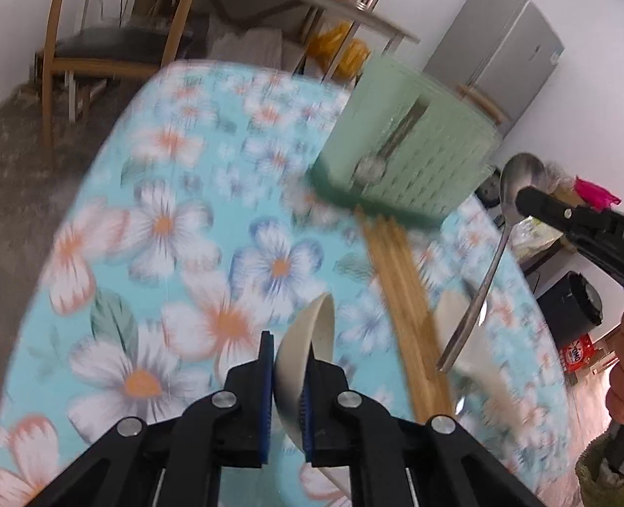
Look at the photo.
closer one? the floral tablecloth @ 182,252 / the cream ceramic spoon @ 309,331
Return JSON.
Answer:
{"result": "cream ceramic spoon"}
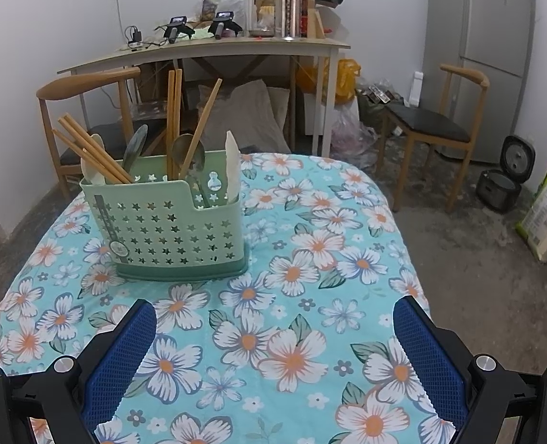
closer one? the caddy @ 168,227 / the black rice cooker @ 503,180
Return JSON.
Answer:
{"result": "caddy"}
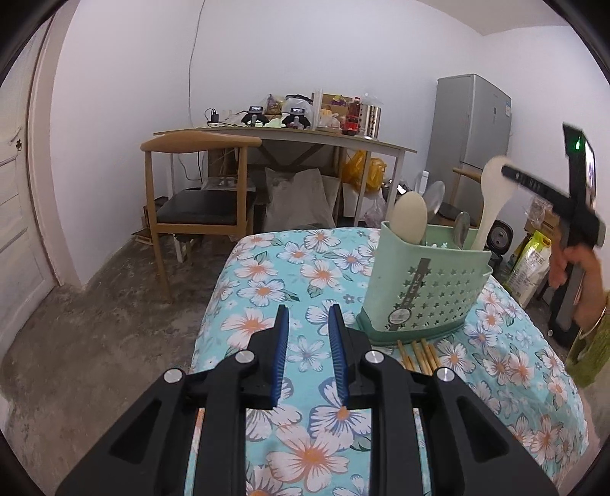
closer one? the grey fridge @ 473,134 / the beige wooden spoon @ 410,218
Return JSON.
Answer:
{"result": "beige wooden spoon"}
